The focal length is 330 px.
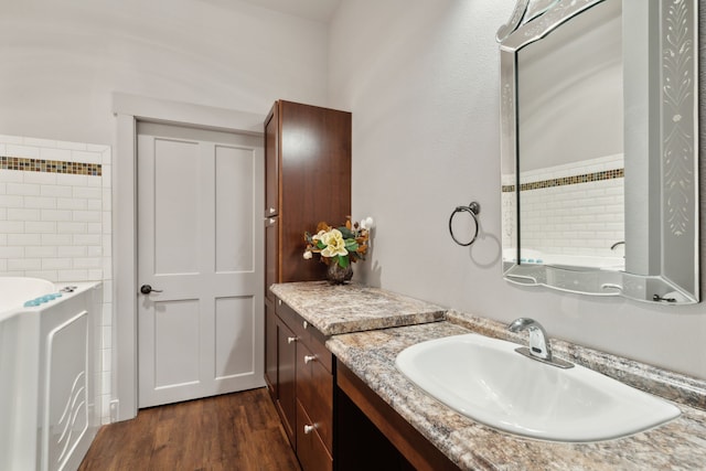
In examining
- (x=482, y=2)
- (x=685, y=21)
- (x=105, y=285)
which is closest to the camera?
(x=685, y=21)

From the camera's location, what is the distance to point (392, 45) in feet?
6.20

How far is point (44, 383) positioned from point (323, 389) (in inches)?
47.6

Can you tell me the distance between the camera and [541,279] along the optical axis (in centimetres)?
105

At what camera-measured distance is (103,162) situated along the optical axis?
7.16 feet

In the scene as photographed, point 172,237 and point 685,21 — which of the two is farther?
point 172,237

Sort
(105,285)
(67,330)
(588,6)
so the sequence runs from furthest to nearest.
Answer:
(105,285)
(67,330)
(588,6)

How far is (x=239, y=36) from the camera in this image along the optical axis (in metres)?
2.54

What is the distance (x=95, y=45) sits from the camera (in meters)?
2.18

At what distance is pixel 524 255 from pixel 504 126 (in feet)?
1.48

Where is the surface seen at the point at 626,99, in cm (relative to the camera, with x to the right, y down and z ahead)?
(68, -34, 83)

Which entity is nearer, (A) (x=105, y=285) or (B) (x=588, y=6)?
(B) (x=588, y=6)

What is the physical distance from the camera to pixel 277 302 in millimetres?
2162

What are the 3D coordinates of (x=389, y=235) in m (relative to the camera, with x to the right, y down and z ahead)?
(0.21, 0.00, 1.90)

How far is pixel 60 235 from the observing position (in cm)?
209

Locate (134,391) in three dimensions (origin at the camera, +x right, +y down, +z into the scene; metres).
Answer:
(-1.47, 1.04, 2.25)

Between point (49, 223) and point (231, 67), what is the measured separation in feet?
5.24

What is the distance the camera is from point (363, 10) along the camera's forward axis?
2.22m

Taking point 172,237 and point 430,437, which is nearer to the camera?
point 430,437

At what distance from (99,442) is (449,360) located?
7.26 ft

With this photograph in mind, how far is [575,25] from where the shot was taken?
38.0 inches

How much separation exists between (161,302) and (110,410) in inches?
28.8

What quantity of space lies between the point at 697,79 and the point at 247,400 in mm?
2823
